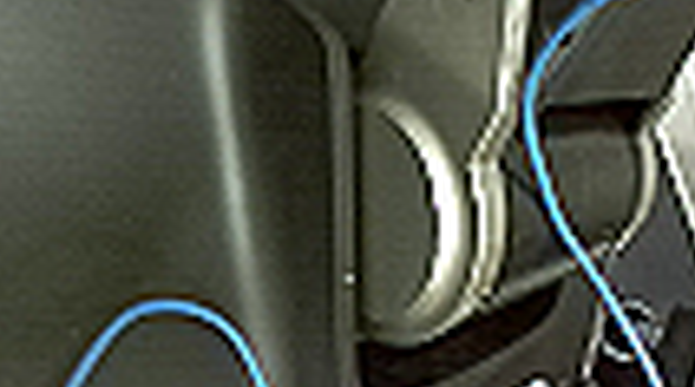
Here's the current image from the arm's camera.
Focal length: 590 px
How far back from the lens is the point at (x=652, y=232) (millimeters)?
About 1442 mm from the camera.
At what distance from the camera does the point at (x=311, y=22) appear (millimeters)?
It's roughly 249 mm from the lens.
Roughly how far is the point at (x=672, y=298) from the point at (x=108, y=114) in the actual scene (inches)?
They're about 67.4 in apart.
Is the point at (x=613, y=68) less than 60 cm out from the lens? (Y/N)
Y.
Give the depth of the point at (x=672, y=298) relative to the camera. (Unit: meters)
It's about 1.584 m away.
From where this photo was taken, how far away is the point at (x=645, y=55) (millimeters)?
Its depth is about 269 mm.
